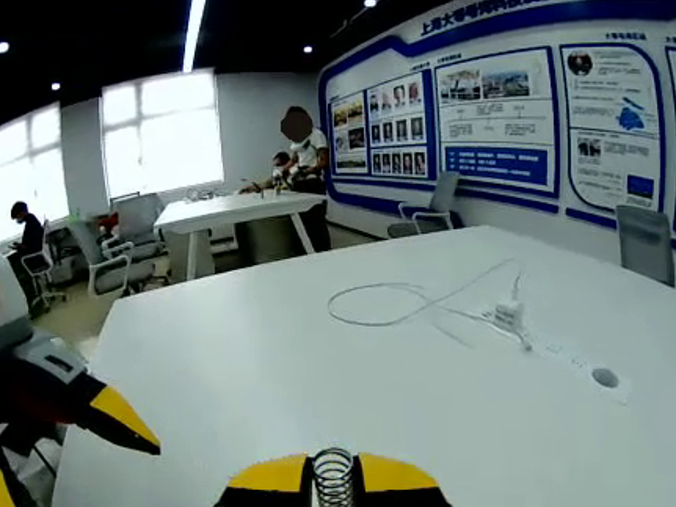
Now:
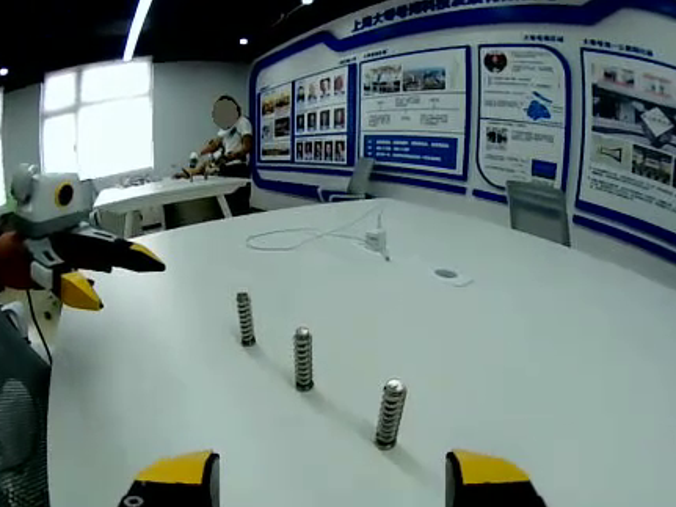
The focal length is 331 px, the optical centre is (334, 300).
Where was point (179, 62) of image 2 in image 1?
[243, 73]
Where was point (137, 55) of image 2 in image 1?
[197, 67]
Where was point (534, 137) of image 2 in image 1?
[628, 149]
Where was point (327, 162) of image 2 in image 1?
[406, 175]
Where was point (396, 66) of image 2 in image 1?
[473, 71]
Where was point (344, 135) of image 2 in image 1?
[423, 147]
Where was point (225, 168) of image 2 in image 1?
[298, 183]
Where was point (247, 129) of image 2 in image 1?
[321, 142]
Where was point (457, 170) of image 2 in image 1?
[548, 186]
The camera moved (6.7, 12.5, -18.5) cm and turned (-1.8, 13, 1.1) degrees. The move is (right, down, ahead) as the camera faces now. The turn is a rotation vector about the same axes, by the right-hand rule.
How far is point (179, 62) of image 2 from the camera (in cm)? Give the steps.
Match in image 1: (243, 73)
Lens distortion: too large to triangulate
Estimated depth ≈ 348.0 cm
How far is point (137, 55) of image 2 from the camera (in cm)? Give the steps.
Match in image 1: (197, 67)
Lens distortion: too large to triangulate
Estimated depth ≈ 303.3 cm
